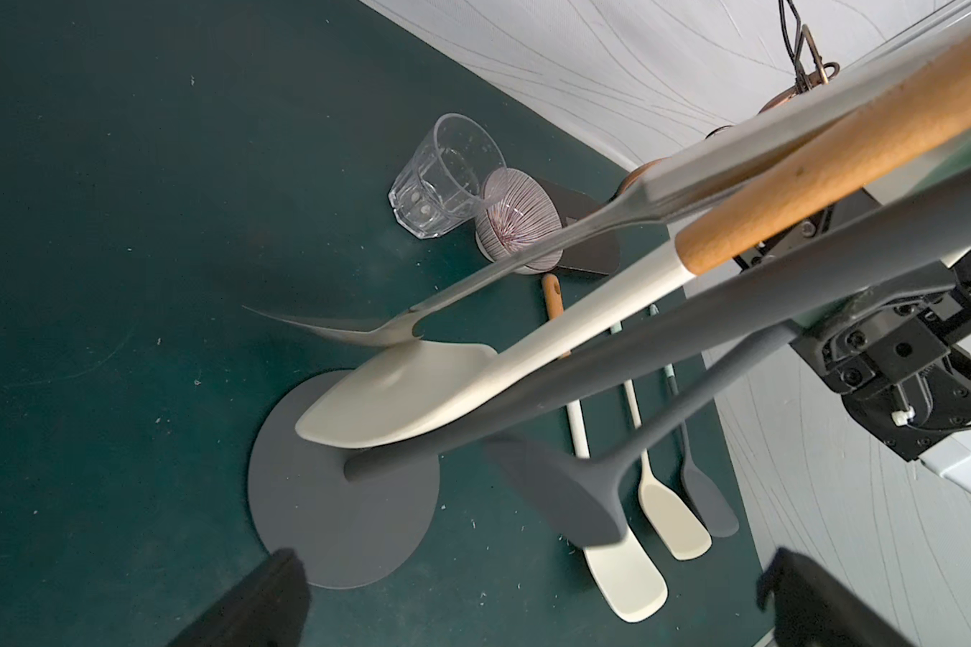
1. How far away from the fingertips is the cup near (438, 187)? (in mm)
361 millimeters.
